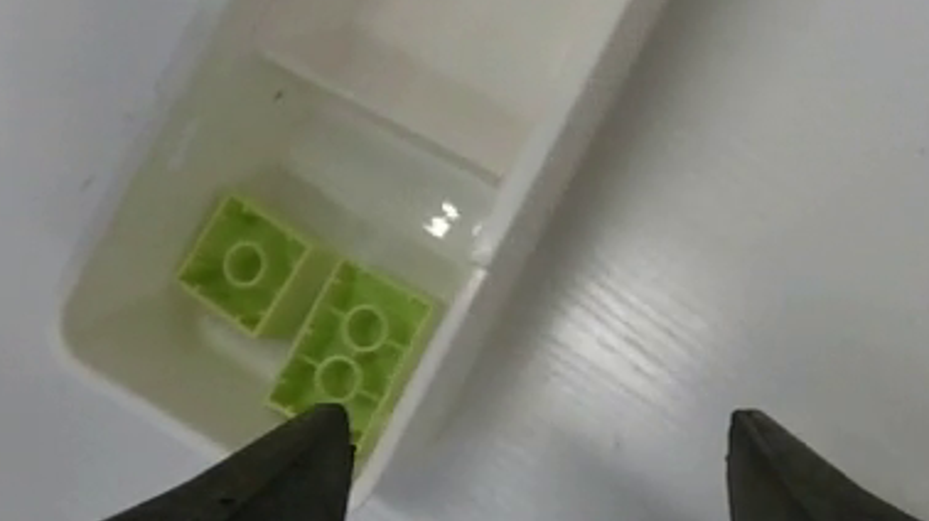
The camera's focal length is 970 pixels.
Relative to the narrow white tray at (406, 74), the lime-green curved plastic brick at (251, 266) is on the left in the image.
In image terms, the vertical direction the narrow white tray at (406, 74) must move to reach the lime-green curved plastic brick at (251, 266) is down.
